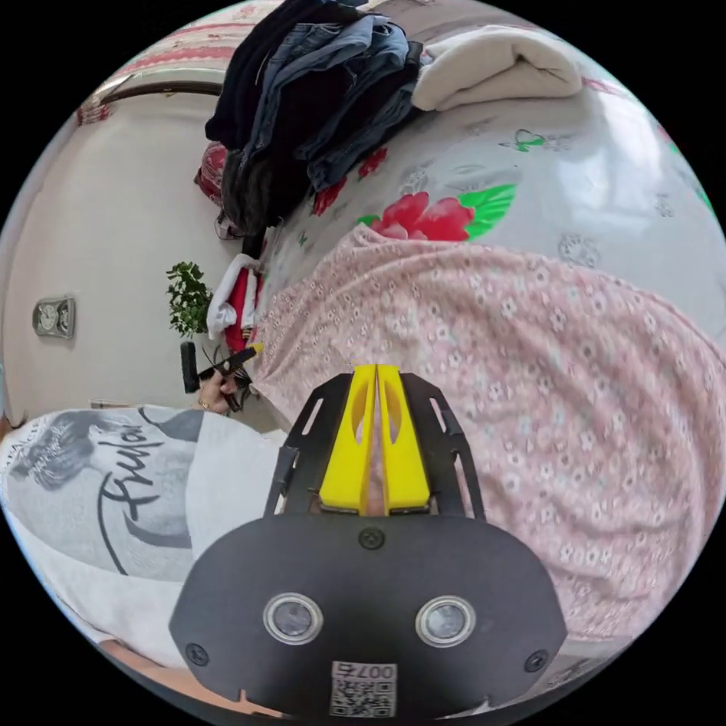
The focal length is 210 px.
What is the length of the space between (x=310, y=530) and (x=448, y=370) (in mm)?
137

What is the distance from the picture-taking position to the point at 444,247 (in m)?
0.157

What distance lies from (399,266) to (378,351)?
0.085 m

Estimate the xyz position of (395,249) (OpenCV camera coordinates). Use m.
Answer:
(0.032, -0.111, 0.193)

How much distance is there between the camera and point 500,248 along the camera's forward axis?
125 millimetres

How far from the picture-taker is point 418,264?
17.6cm

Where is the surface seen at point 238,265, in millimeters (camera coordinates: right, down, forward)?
(-514, -406, 756)

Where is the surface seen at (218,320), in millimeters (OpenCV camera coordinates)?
(-592, -177, 761)

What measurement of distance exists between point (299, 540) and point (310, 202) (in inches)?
24.36

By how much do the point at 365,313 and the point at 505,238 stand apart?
0.154 metres

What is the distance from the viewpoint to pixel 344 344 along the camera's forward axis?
25.3 centimetres

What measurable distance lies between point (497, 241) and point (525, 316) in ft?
0.213

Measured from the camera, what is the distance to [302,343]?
342 mm

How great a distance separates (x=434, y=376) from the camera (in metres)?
0.159

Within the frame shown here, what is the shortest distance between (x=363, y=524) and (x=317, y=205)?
545 mm

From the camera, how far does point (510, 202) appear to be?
0.119m

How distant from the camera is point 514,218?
118 millimetres

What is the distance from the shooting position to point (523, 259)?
4.50 inches
